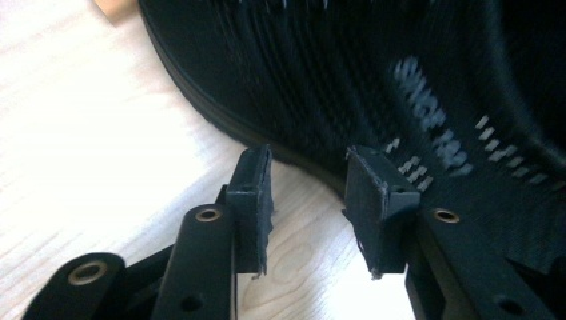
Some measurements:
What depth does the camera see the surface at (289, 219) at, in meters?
roughly 0.156 m
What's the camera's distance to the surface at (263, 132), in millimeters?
roughly 155 mm
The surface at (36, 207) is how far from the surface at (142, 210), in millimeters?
roughly 56 mm
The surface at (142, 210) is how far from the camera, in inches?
roughly 6.1 in
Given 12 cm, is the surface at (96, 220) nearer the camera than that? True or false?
false
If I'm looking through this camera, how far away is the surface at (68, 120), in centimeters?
roughly 16.7 cm
